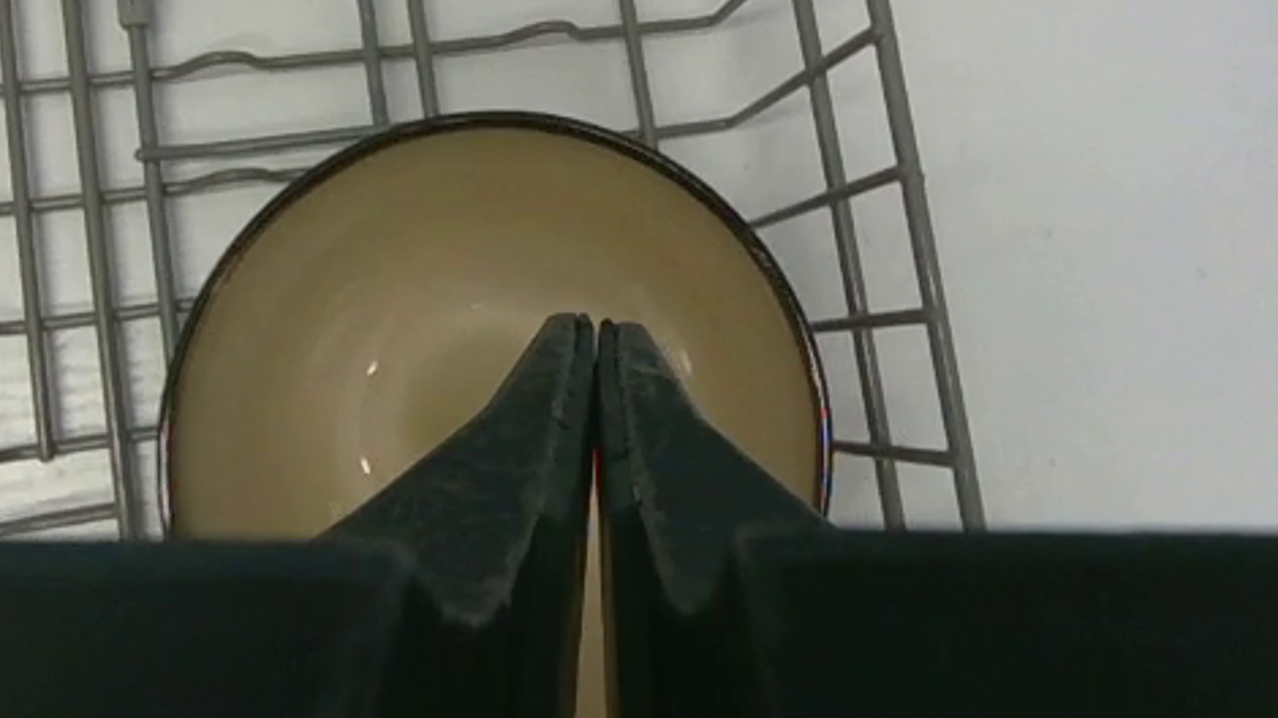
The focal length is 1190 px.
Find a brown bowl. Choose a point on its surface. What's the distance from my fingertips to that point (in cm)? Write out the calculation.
Where the fingertips would meet: at (590, 333), depth ≈ 14.9 cm
Brown bowl: at (490, 218), depth ≈ 23.5 cm
Ahead = object depth − fingertip depth = 23.5 − 14.9 = 8.6 cm
Right of the fingertips ≈ -2.2 cm
Down from the fingertips ≈ -1.2 cm
Total distance = √(ahead² + right² + down²) = √(8.6² + (-2.2)² + (-1.2)²) = 9.0 cm
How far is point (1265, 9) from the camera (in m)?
0.394
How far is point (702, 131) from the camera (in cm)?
33.2
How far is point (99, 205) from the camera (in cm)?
28.7
